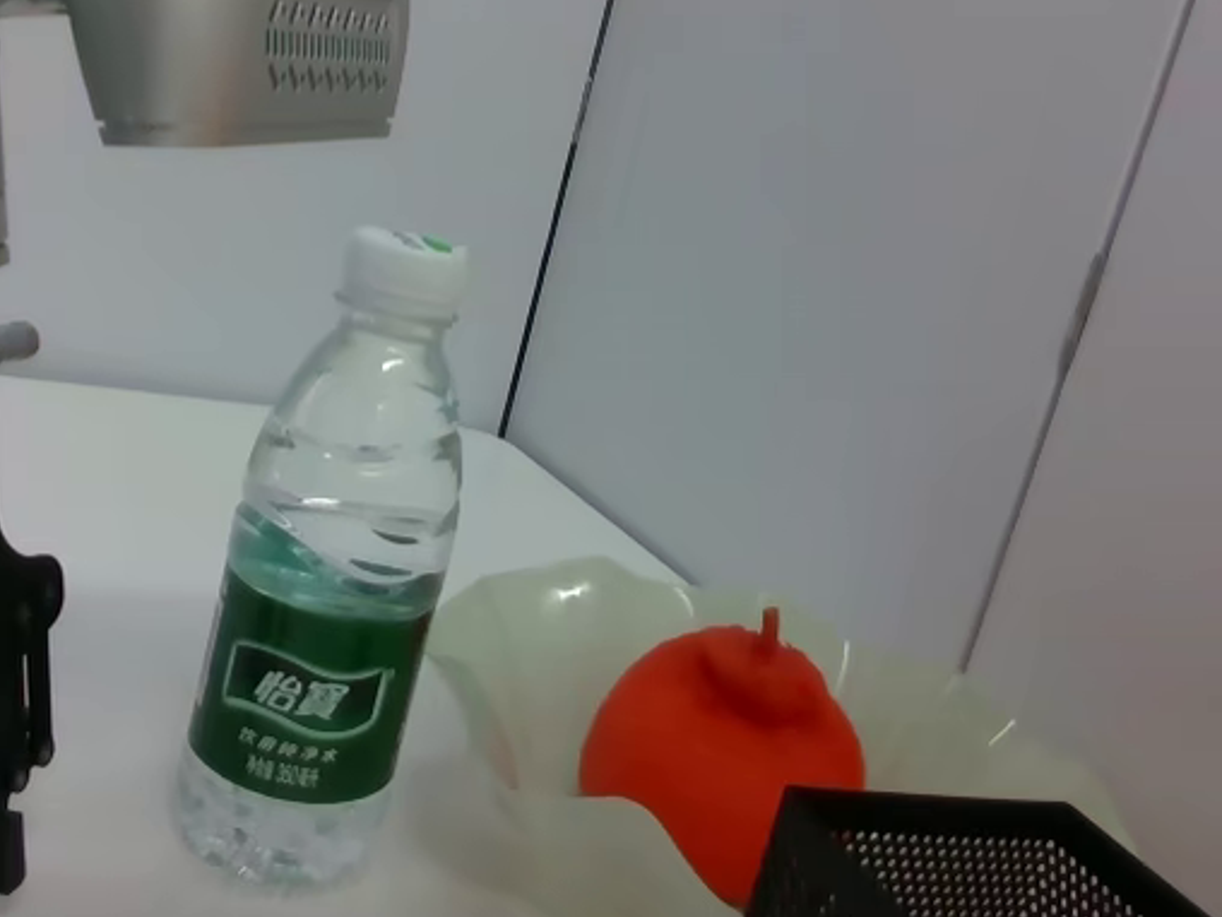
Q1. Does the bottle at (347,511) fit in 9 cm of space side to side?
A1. yes

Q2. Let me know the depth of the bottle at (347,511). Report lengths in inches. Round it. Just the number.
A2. 15

